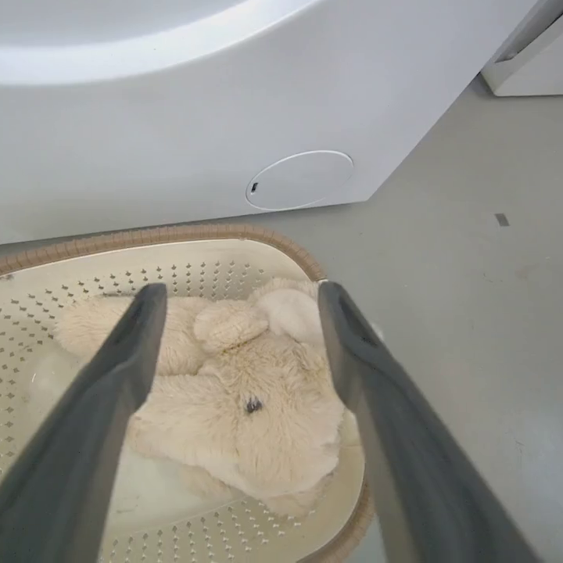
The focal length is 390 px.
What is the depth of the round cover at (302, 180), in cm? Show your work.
Physical size ~ 11.5 cm
Edges: (245, 195), (353, 168)
Apparent size = sqrt((353 - 245)**2 + (195 - 168)**2) = 111 px
Distance from the camera = focal length * physical size / apparent size = 390 * 11.5 / 111 = 40.4 cm
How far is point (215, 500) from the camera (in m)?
0.35
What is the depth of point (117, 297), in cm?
33.9
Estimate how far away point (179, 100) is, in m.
0.26
